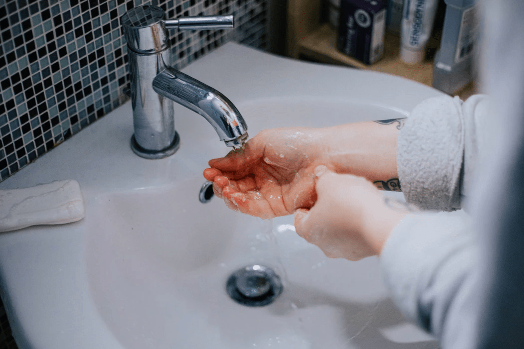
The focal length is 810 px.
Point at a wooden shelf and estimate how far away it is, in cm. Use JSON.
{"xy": [388, 63], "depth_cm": 124.1}
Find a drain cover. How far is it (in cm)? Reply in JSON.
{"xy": [254, 286], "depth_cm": 102.1}
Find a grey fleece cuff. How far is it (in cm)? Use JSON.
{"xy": [432, 154], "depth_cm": 83.6}
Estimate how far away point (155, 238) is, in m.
0.997
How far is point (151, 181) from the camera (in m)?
0.978
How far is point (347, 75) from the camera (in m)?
1.140
